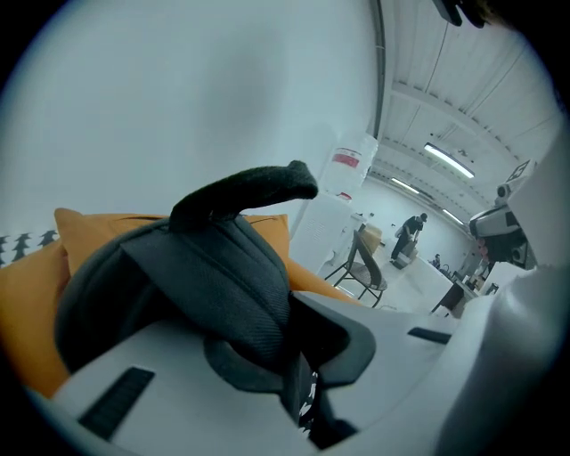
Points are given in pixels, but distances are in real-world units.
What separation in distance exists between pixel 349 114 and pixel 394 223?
515.7cm

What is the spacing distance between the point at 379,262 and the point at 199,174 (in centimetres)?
412.0

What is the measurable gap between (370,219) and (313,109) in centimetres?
542.7

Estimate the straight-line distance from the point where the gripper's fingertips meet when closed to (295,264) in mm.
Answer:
446

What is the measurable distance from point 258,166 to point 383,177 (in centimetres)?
584.0

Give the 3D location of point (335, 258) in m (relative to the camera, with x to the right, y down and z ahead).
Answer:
(0.808, 0.520, 2.056)

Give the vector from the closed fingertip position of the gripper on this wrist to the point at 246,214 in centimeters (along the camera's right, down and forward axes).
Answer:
(-15.6, -10.0, 39.8)

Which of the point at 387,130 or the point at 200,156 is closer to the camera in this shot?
the point at 200,156

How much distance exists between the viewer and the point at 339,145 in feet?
2.639

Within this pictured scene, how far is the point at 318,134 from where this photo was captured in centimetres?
67.4

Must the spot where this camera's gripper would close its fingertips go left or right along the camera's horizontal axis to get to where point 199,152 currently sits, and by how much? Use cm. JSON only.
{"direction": "left", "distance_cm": 21.7}

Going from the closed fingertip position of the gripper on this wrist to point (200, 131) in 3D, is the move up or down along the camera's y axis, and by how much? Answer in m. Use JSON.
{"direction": "up", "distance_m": 0.279}

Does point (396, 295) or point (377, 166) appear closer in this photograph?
point (396, 295)

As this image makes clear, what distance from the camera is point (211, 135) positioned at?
0.277 meters

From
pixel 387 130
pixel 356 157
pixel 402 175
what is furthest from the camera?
pixel 402 175

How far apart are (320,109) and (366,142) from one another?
384mm

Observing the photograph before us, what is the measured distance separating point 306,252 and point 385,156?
4726 mm

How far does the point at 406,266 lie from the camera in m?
3.454

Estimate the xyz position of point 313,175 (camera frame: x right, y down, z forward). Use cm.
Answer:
(19.7, -34.6, 86.8)

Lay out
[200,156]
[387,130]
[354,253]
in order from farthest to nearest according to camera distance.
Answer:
[387,130] → [354,253] → [200,156]

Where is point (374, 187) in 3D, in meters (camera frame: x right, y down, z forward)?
(3.521, -1.526, 4.641)

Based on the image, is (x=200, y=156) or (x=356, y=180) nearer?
(x=200, y=156)

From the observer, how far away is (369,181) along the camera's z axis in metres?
4.718

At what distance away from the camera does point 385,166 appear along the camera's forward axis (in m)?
4.106

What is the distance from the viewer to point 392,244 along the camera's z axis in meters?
4.514

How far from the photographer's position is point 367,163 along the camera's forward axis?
2.510 ft

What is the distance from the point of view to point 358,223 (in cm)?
181.4
